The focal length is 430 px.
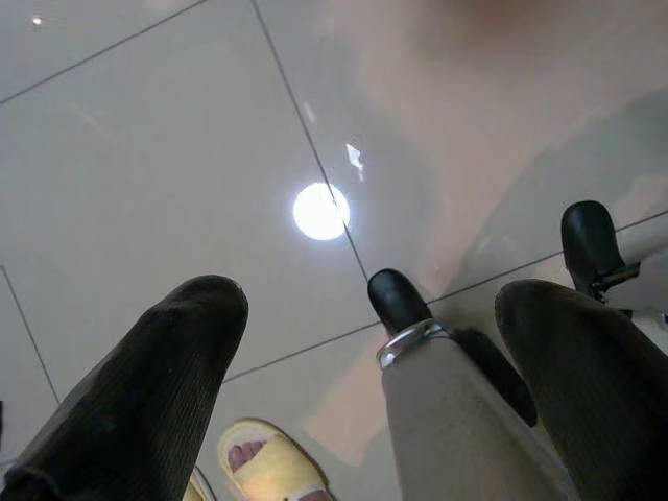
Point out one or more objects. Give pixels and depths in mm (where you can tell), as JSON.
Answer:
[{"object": "silver ring", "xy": [412, 338]}, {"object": "yellow slipper", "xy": [266, 471], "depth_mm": 651}]

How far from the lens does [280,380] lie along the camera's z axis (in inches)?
26.52

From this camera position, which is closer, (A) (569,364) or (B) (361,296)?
(A) (569,364)

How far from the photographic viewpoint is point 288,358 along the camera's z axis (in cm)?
66.9

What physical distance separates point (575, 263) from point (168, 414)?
0.611m

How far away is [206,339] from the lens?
0.080 m

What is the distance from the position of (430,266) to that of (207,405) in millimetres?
573

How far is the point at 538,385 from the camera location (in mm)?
87

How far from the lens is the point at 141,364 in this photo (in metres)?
0.065

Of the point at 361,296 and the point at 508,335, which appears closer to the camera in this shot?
the point at 508,335

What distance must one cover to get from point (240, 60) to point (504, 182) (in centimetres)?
43.7

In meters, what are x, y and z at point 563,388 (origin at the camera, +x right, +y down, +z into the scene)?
(0.042, 0.025, 0.078)

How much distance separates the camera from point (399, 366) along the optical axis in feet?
1.016

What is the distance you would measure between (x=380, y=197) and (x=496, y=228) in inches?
6.84

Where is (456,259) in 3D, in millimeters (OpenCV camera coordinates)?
(176, 10, 624)

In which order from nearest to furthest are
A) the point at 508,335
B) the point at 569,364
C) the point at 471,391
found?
the point at 569,364 → the point at 508,335 → the point at 471,391

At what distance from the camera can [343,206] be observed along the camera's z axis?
64.2 centimetres

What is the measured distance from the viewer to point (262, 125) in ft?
2.135
